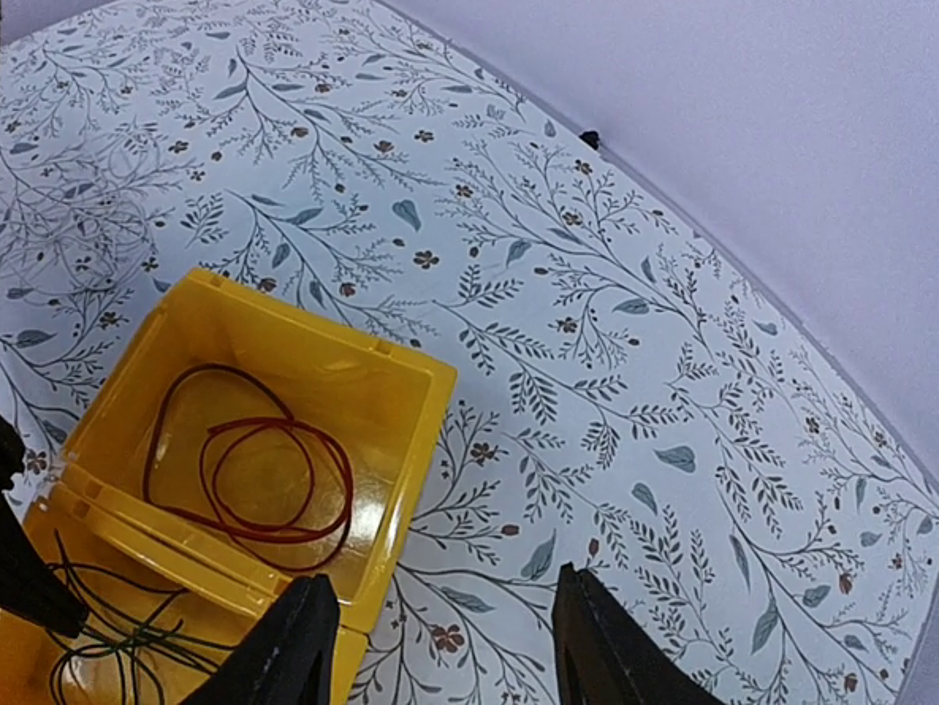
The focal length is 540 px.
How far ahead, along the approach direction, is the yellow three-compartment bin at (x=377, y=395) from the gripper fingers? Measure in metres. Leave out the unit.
0.157
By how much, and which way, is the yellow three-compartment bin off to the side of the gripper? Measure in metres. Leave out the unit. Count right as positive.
-0.028
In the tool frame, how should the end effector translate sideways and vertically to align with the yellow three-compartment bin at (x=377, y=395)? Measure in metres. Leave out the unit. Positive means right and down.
[-0.028, 0.056]
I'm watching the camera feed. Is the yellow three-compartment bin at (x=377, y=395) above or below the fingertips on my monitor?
above
